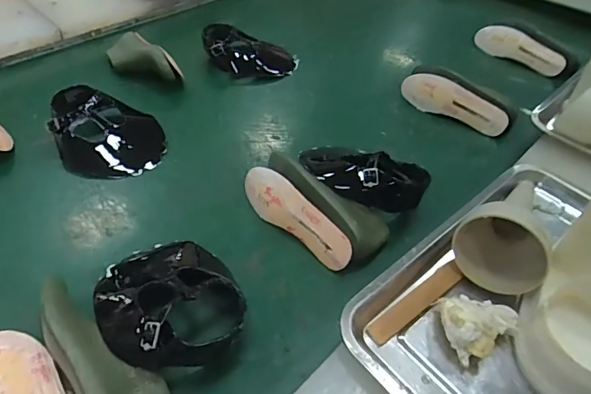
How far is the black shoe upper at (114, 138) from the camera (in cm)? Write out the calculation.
Endpoints: (50, 131), (164, 131)
Physical span ≈ 18.5 cm
Span in pixels = 164 − 50 = 114 px
Focal length ≈ 430 px
Depth = focal length × physical span / span in pixels = 430 × 18.5 / 114 = 69.8 cm
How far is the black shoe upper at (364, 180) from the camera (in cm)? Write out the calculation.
Endpoints: (300, 153), (420, 200)
Physical span ≈ 18.5 cm
Span in pixels = √((420 − 300)² + (200 − 153)²) = 129 px
Depth = focal length × physical span / span in pixels = 430 × 18.5 / 129 = 61.7 cm
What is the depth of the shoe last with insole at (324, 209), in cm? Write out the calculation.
Endpoints: (251, 168), (372, 255)
Physical span ≈ 20.0 cm
Span in pixels = √((372 − 251)² + (255 − 168)²) = 149 px
Depth = focal length × physical span / span in pixels = 430 × 20.0 / 149 = 57.7 cm
